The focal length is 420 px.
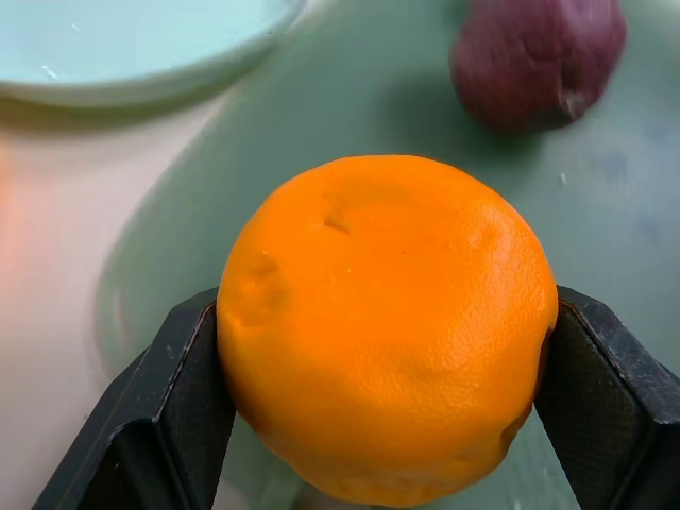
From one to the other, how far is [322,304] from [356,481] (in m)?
0.03

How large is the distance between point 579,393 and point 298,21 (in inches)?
8.94

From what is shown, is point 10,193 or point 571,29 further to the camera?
point 10,193

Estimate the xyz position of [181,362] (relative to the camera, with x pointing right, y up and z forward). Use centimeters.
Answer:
(-2.5, -1.7, 6.6)

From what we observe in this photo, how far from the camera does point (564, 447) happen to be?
0.08 meters

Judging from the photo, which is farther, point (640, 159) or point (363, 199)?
point (640, 159)

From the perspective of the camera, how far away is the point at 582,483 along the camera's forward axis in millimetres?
72

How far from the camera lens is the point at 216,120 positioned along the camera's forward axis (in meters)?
0.19

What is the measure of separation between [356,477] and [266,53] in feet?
0.67

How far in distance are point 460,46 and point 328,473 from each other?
16.1 cm

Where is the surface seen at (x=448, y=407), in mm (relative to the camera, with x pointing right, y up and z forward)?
(16, -23, 63)

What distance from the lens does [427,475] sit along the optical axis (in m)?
0.07

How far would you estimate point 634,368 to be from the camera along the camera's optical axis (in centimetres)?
6.4

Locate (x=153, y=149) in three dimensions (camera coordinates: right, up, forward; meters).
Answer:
(-0.080, 0.046, 0.179)

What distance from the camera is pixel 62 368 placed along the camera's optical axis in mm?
129

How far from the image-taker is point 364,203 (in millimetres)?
80

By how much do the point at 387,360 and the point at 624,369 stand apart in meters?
0.04

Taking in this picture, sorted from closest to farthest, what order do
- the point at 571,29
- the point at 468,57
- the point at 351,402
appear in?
1. the point at 351,402
2. the point at 571,29
3. the point at 468,57

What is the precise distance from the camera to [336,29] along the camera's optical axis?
0.740ft

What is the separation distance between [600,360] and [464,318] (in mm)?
23

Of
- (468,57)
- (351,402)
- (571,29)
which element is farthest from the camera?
(468,57)

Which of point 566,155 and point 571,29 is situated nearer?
point 571,29

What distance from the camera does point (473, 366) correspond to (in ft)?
0.21
